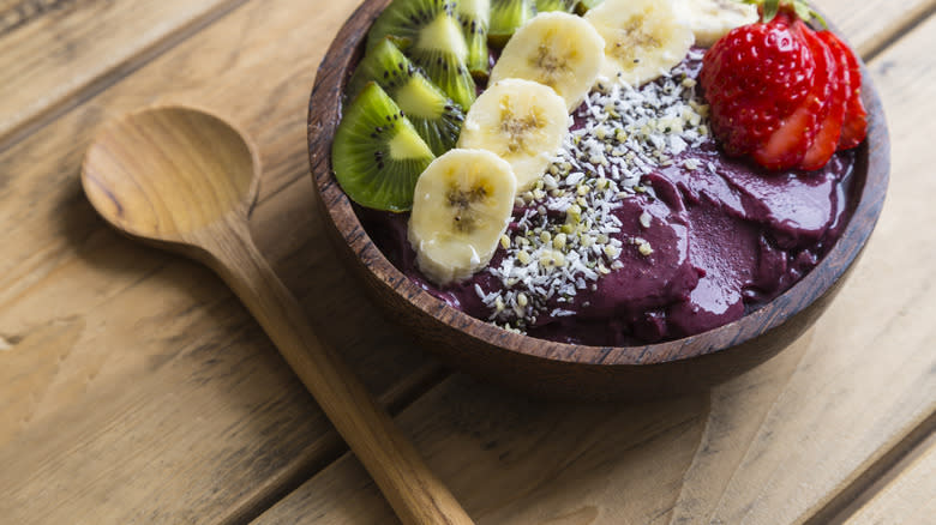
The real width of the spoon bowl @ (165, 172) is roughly 1.5 inches.
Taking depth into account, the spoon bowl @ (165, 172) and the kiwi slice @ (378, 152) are 3.2 inches apart.
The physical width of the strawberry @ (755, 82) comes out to 1.4 inches.
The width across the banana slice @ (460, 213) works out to 0.9 inches.
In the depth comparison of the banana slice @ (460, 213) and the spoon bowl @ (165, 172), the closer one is the banana slice.
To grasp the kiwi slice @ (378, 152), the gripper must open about 0.9 inches.
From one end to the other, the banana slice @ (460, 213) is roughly 1.3 inches.
